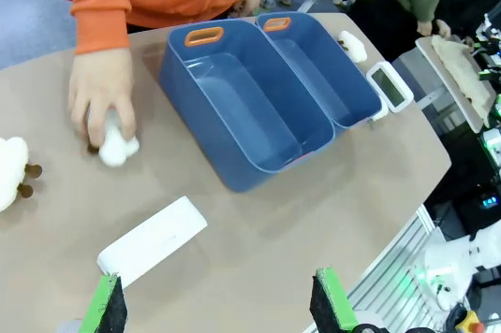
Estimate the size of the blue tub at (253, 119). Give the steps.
Actual size: about 29.5 cm
Edges: (194, 24), (287, 167)
Apparent size = sqrt((287 - 194)^2 + (167 - 24)^2) = 171 px
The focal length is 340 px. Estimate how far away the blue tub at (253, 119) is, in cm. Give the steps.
Depth = focal length * actual size / apparent size = 340 * 29.5 / 171 = 58.7 cm
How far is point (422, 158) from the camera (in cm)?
81.2
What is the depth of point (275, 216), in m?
0.549
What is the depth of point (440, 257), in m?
0.814
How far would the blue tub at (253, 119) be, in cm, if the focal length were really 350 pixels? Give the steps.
Depth = focal length * actual size / apparent size = 350 * 29.5 / 171 = 60.4 cm
